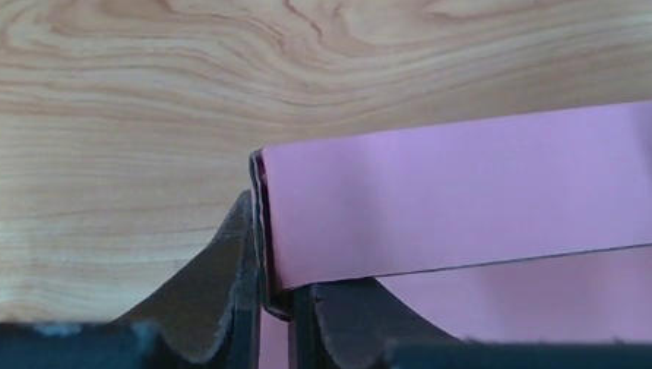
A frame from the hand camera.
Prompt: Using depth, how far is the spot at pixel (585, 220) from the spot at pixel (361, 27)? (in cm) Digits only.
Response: 11.5

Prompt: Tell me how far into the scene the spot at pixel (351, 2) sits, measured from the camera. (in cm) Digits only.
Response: 19.6

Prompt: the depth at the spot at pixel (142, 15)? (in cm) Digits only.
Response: 19.9

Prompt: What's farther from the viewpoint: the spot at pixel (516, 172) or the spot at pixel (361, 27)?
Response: spot at pixel (361, 27)

